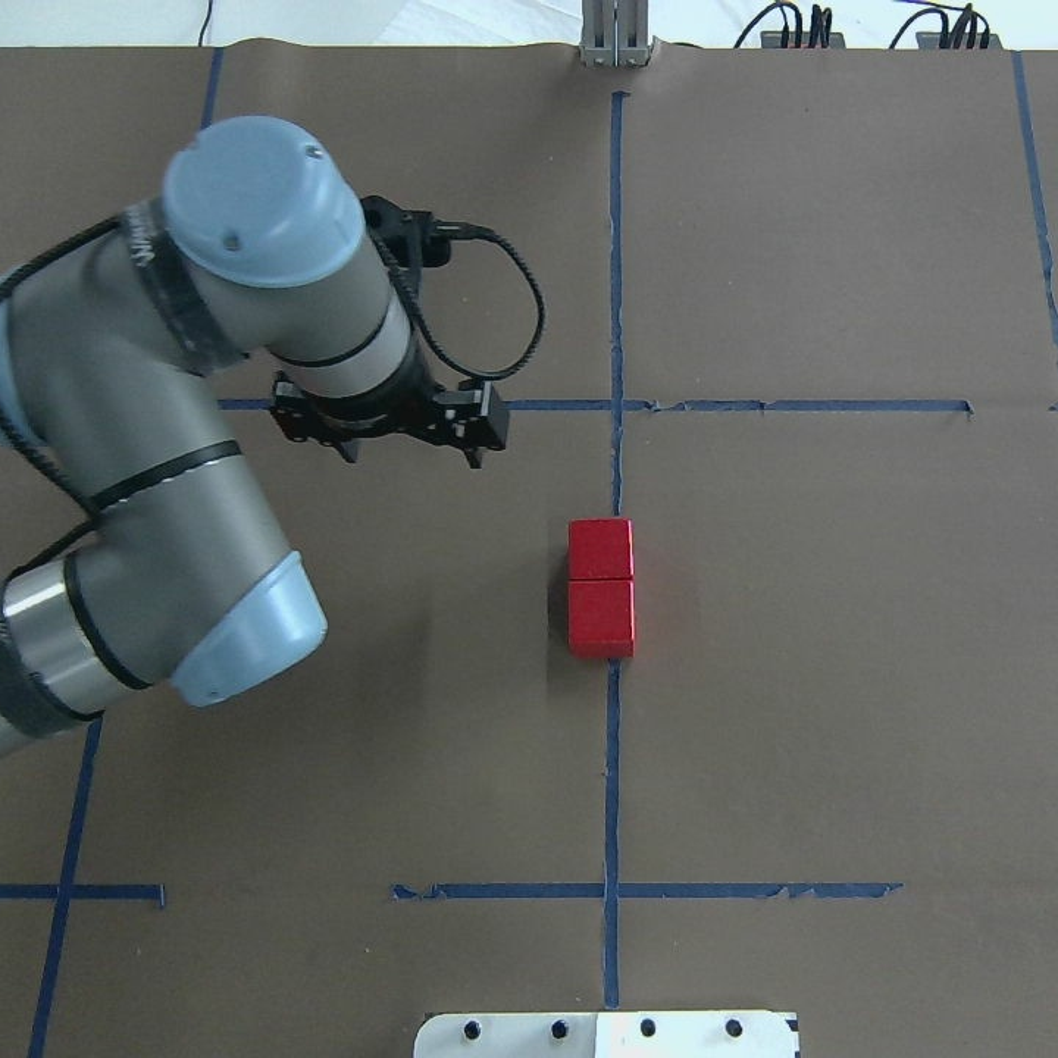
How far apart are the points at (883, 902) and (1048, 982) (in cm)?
12.5
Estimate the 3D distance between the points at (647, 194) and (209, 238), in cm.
60.4
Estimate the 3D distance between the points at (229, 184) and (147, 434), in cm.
11.7
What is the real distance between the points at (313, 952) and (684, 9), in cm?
106.0
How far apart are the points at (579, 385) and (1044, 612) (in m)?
0.43
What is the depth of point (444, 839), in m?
0.77
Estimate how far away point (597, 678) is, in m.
0.81
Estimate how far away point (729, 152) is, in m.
0.99
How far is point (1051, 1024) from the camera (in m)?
0.73
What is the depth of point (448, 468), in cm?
87.7
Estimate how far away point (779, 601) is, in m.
0.83
